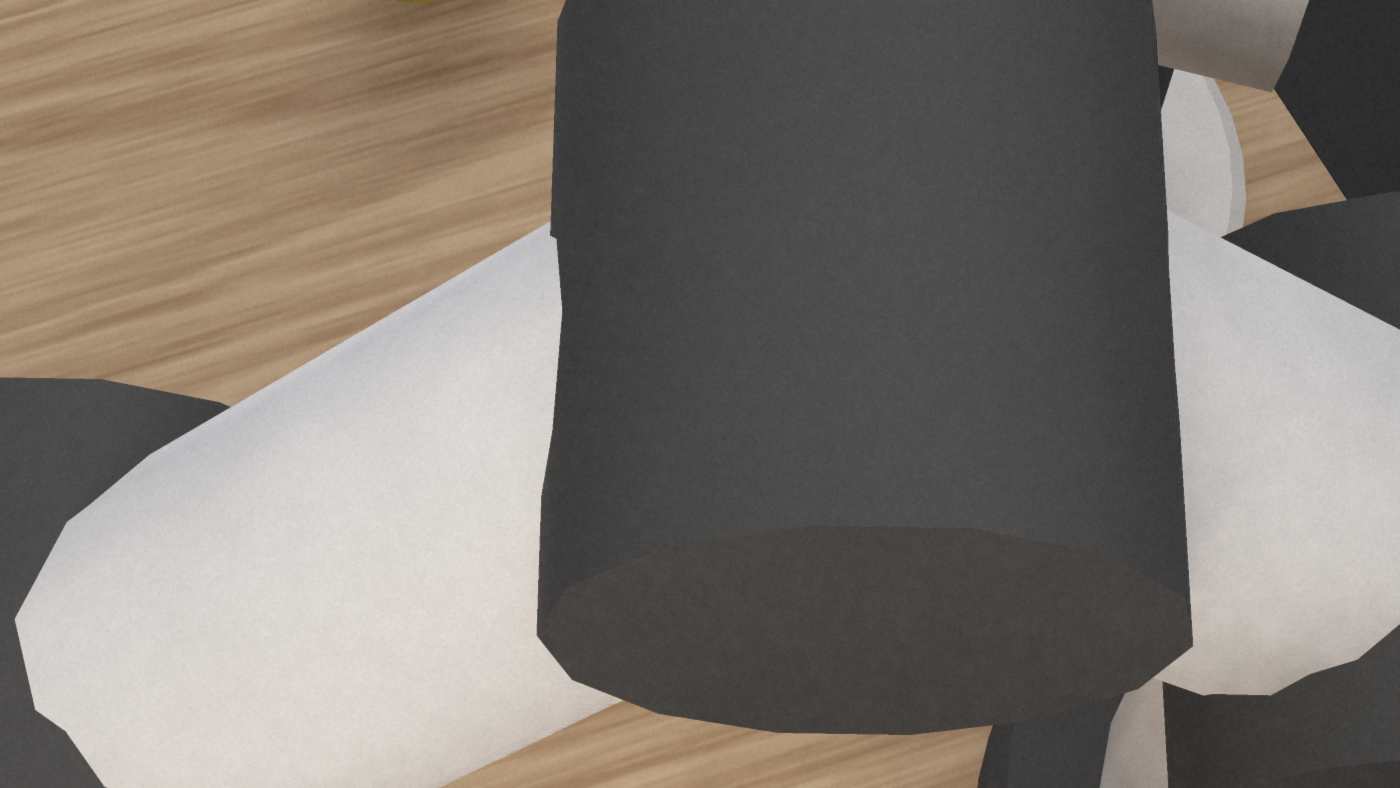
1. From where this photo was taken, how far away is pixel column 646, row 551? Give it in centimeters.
36.7 cm.
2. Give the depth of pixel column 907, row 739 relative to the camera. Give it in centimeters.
67.9 cm.
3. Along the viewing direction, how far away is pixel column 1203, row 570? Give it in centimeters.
42.7 cm.
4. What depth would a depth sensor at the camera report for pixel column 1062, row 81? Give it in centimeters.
39.1 cm.
